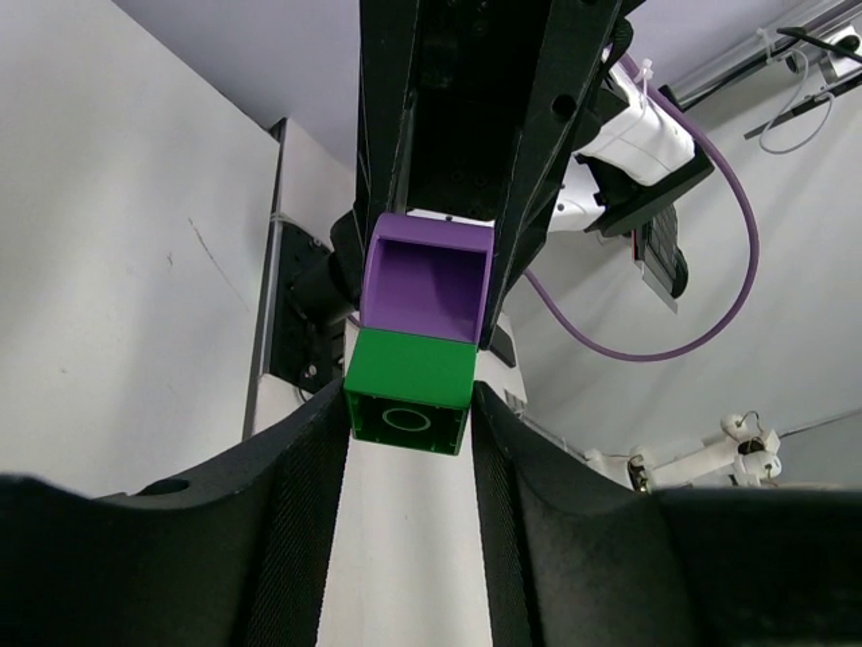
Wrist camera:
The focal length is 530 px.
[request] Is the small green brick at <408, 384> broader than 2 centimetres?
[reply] Yes.
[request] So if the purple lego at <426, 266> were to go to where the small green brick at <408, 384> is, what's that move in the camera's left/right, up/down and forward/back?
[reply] Left 0.4 centimetres, down 3.0 centimetres, back 1.0 centimetres.
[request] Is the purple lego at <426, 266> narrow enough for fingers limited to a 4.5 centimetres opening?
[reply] Yes.
